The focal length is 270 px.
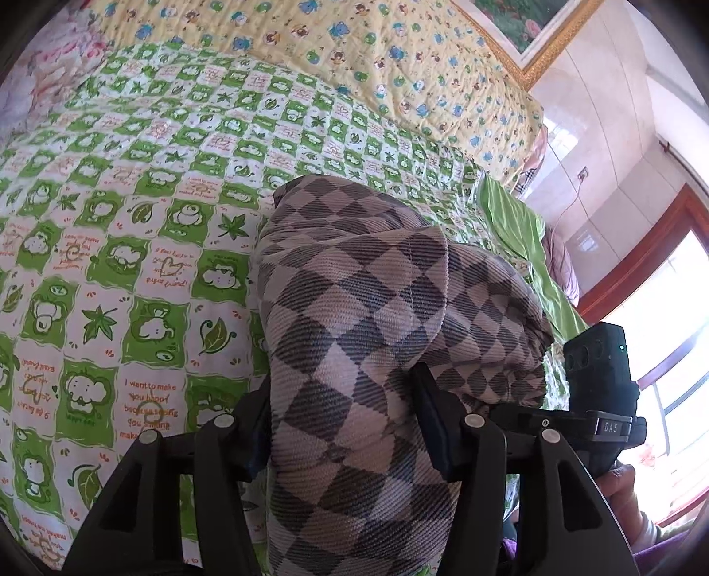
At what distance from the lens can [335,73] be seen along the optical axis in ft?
1.297

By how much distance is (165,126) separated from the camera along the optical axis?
0.721 ft

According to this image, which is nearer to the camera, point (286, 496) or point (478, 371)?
point (286, 496)

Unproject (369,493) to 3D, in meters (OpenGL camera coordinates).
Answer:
(0.007, -0.068, -0.077)

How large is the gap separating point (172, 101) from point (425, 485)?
1.582 feet

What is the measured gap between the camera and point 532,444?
6.4 cm

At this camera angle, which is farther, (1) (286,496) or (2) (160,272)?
(2) (160,272)

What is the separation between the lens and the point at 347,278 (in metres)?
0.103

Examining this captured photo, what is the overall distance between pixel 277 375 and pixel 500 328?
0.396ft

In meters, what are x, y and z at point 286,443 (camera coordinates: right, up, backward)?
(-0.020, -0.048, -0.080)

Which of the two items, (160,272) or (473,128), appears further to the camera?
(473,128)

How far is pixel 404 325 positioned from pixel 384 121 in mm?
535

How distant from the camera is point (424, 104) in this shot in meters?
0.495

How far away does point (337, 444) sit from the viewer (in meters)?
0.082

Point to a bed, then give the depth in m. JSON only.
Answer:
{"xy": [133, 248], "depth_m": 0.145}

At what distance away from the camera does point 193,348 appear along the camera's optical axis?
13.9 centimetres

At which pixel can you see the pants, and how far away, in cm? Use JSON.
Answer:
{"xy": [377, 319], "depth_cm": 10.1}

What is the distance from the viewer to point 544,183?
1057 mm

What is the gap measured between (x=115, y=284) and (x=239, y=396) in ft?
0.357

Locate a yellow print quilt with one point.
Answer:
(399, 58)
